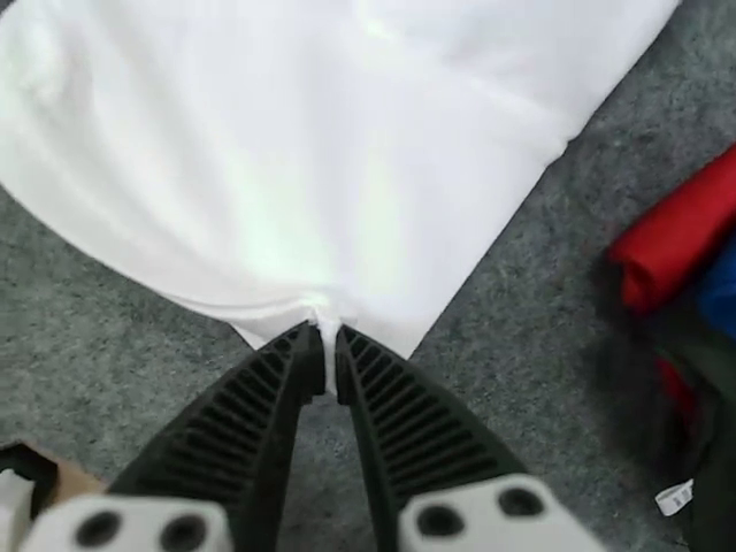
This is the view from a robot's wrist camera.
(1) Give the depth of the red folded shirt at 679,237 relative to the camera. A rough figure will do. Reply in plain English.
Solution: Seen from the camera, the red folded shirt at 679,237 lies at a depth of 6 in.
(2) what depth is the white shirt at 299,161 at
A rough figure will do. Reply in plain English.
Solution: The image puts the white shirt at 299,161 at a depth of 6 in.
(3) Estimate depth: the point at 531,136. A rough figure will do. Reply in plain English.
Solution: The estimated depth of the point at 531,136 from the camera is 6 in.
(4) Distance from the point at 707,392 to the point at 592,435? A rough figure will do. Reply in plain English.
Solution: In the real scene, the point at 592,435 and the point at 707,392 are separated by 2 in, point to point.
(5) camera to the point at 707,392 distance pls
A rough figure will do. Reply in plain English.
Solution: The distance between the camera and the point at 707,392 comes out to 6 in.
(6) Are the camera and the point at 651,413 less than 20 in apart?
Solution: Yes
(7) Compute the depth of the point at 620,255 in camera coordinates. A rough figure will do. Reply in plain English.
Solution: The point at 620,255 has a depth from the camera of 7 in.
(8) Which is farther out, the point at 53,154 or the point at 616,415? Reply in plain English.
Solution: Between the point at 53,154 and the point at 616,415, the more distant from the lens is the point at 616,415.
